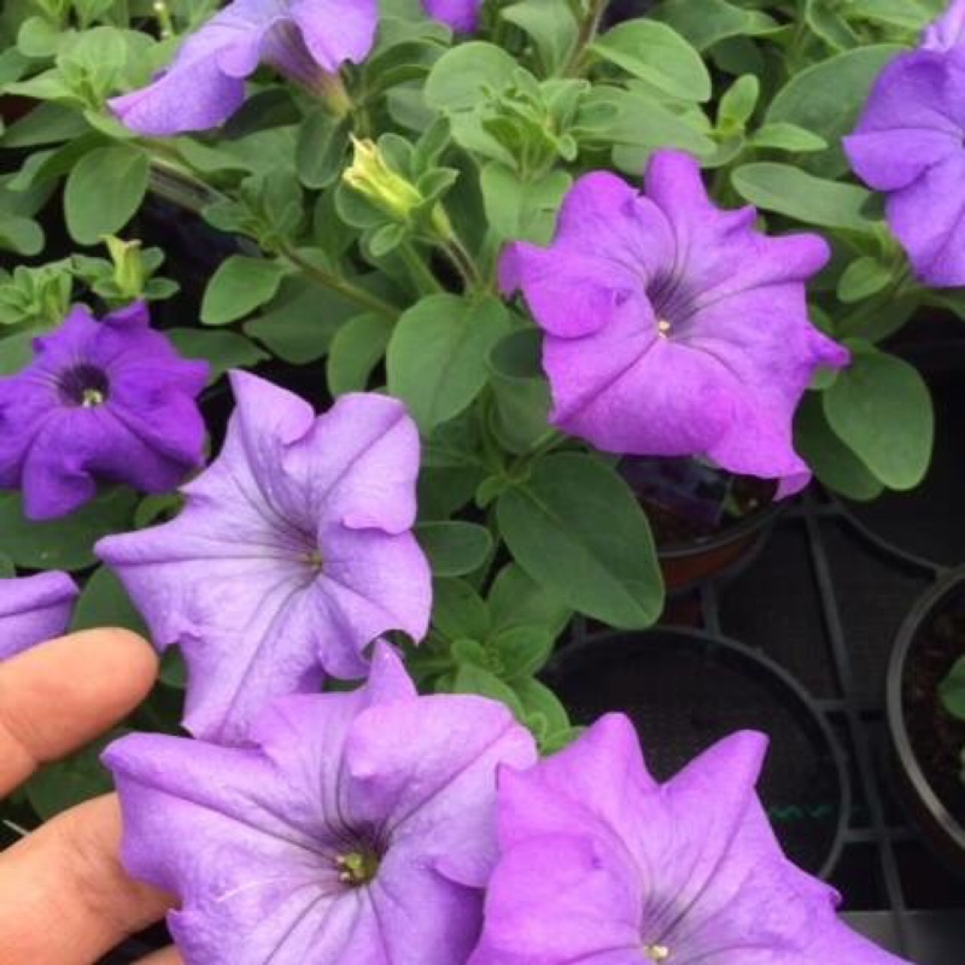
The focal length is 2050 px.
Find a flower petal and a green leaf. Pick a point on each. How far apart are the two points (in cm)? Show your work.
Flower petal: pixel (437, 777), depth ≈ 42.8 cm
Green leaf: pixel (584, 539), depth ≈ 51.0 cm
Offset in the image plane ≈ 5.9 cm
Depth offset = 51.0 - 42.8 = 8.2 cm
Distance = √(offset in the image plane² + depth offset²) = √(5.9² + 8.2²) = 10.1 cm
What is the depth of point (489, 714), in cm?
43.1
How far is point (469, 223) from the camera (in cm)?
53.2
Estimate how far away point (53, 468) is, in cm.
50.5
